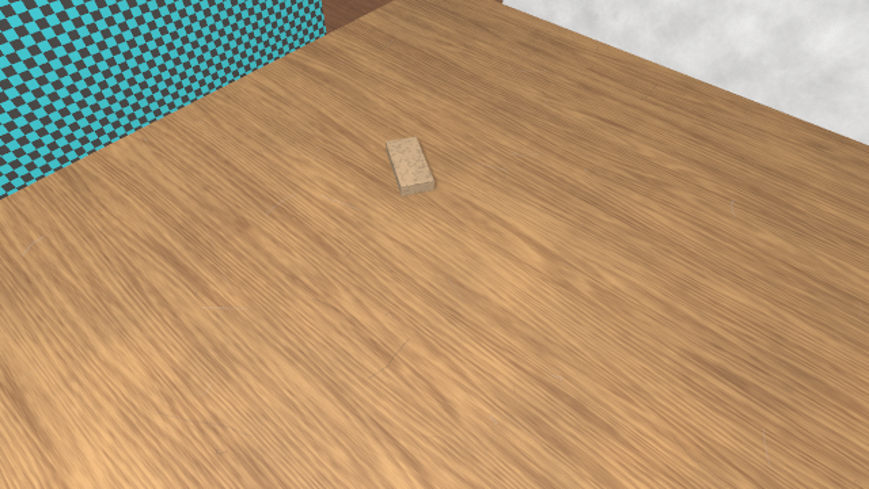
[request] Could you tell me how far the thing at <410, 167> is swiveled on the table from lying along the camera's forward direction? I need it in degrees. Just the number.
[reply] 17
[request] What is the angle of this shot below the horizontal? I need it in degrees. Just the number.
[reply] 51
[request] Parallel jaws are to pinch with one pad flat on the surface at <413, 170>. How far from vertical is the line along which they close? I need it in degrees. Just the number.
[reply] 0
